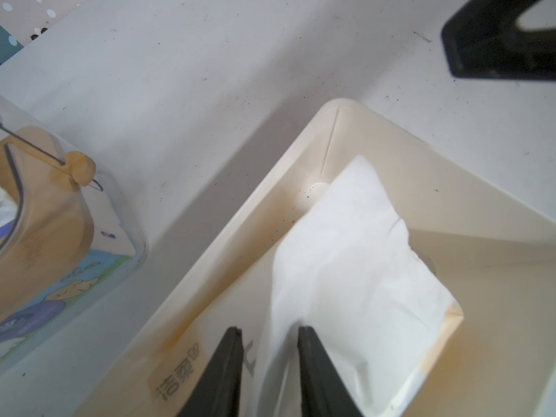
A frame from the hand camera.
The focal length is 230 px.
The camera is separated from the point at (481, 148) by 21 centimetres.
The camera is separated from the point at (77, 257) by 14 centimetres.
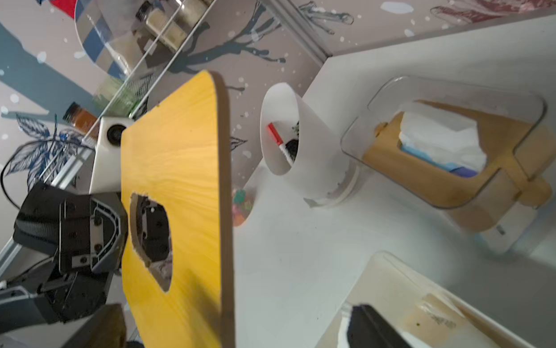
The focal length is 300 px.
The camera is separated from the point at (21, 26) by 55 centimetres.
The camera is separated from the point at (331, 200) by 51 centimetres.
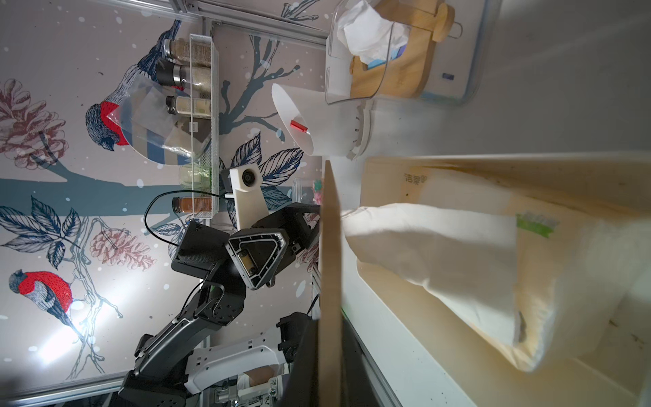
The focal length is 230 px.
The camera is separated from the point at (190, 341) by 39 centimetres.
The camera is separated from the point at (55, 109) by 60 centimetres.
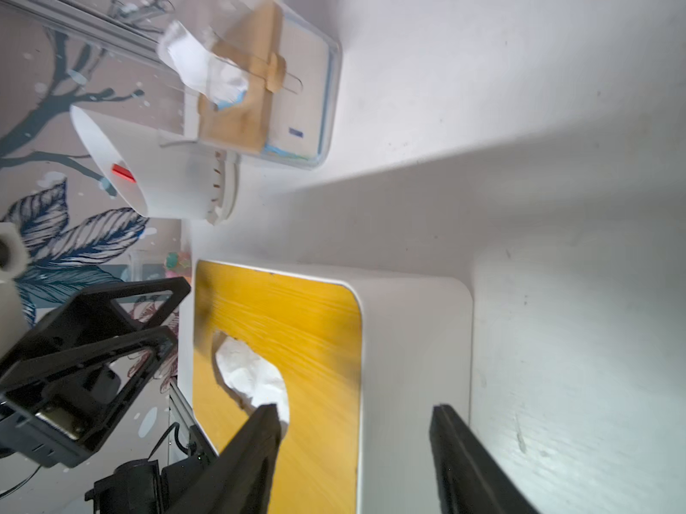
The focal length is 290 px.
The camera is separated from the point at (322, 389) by 12 centimetres.
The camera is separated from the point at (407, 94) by 20 centimetres.
